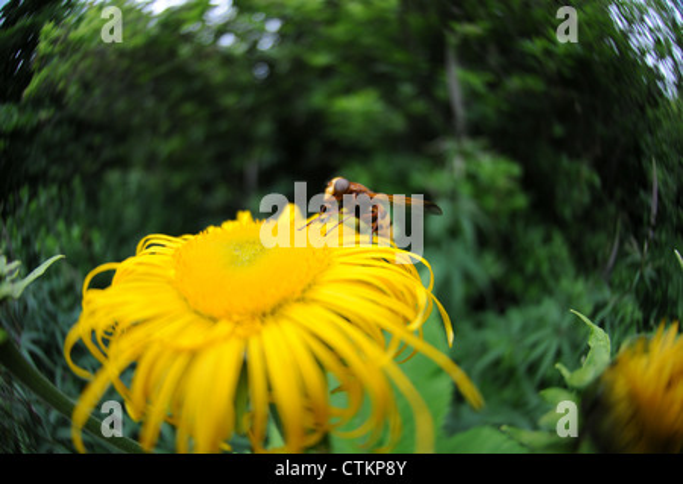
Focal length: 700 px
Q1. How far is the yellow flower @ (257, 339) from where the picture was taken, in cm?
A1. 9.8

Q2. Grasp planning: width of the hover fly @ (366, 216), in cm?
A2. 0.7

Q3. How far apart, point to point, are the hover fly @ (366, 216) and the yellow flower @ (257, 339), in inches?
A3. 1.8

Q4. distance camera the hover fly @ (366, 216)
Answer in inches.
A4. 5.3

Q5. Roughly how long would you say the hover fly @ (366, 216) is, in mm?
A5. 23

